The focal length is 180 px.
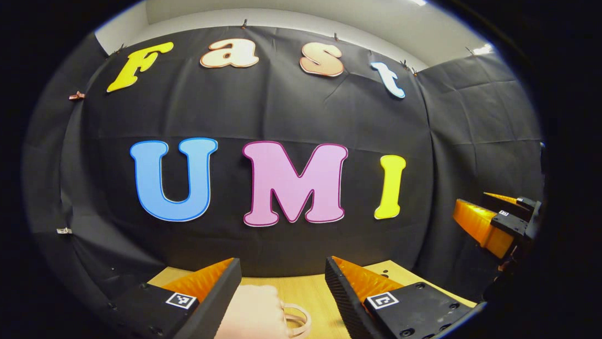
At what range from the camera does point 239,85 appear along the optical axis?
22.86 inches

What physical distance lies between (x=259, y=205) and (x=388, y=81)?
98.3 centimetres

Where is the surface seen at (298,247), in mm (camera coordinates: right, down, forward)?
(-5, 336, 615)

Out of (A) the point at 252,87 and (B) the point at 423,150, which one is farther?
(B) the point at 423,150

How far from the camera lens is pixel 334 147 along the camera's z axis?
645 millimetres

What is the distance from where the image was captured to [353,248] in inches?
26.29

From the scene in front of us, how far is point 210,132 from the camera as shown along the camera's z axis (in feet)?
1.766

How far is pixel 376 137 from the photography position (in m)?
0.705

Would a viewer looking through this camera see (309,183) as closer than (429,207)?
Yes

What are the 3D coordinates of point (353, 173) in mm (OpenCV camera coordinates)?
(204, 18, 664)

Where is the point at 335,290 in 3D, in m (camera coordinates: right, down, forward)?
(0.027, 0.096, 0.096)

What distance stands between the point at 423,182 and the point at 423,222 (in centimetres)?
25.2

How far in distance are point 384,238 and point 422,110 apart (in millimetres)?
843

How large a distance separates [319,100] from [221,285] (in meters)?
0.717

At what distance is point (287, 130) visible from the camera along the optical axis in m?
0.613

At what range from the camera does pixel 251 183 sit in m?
0.566

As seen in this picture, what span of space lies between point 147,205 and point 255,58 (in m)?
0.801

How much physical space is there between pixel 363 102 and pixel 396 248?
0.812m

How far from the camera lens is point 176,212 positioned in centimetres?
48.0

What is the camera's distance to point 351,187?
2.161ft

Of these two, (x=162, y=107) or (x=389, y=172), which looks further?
(x=389, y=172)
